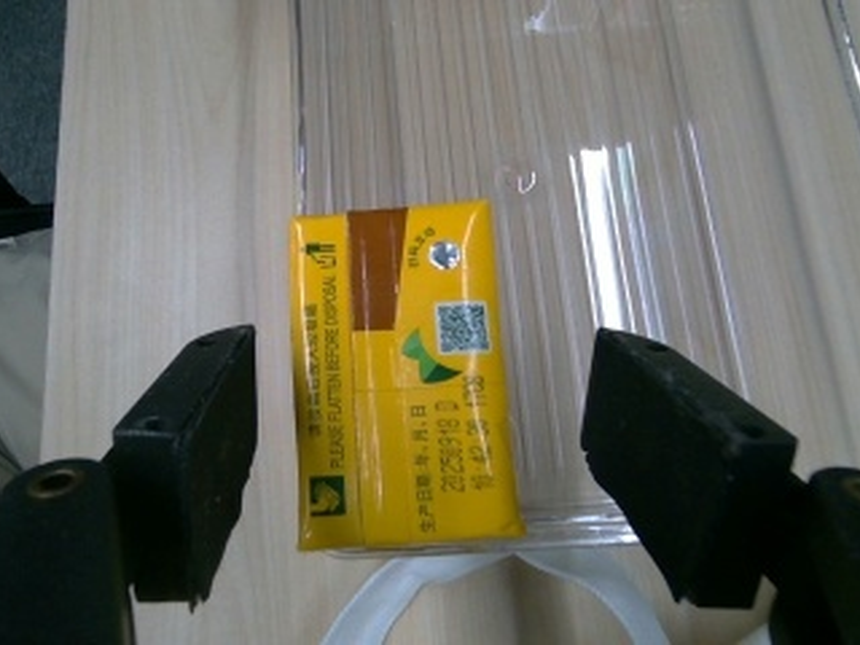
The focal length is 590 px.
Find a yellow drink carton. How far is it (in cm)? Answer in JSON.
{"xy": [407, 374], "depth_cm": 10.6}
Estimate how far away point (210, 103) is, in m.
0.252
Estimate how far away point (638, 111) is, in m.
0.245
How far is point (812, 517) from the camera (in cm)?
6.1
